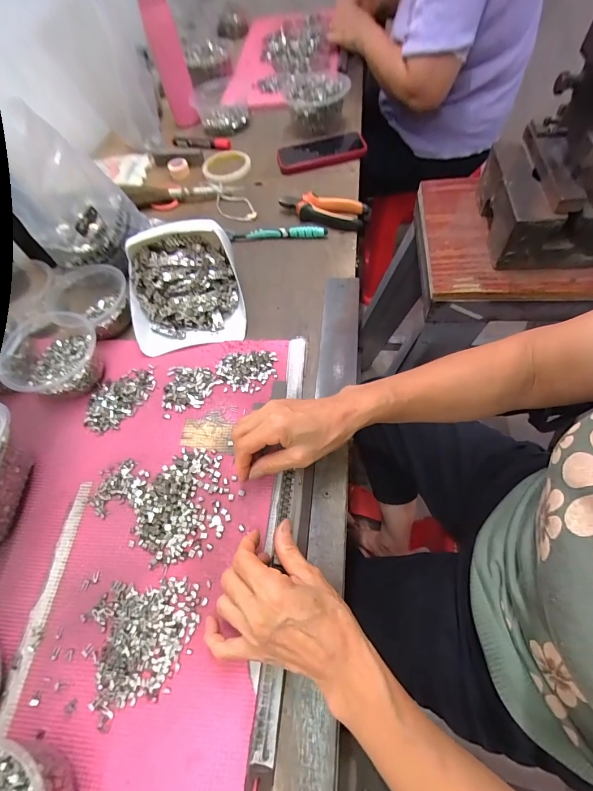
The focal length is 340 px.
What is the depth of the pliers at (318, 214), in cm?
57.4
